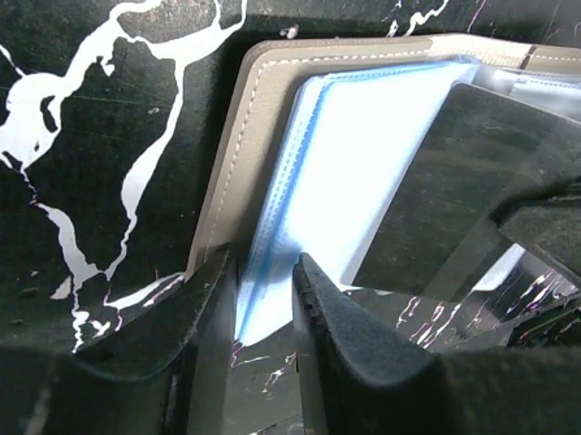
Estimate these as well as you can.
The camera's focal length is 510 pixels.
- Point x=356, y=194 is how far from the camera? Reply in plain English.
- Close to 15.3cm.
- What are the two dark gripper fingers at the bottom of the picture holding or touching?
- a pale blue-edged sleeve
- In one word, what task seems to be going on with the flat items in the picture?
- Inserting
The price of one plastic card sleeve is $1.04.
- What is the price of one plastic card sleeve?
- $1.04
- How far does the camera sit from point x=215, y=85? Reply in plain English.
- It's about 11.0cm away.
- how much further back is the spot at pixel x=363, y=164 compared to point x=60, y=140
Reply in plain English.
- The gap is 4.7cm.
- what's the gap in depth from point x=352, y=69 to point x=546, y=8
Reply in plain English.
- Estimated 3.8cm.
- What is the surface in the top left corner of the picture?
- It is a black, marble-look surface with white veins.
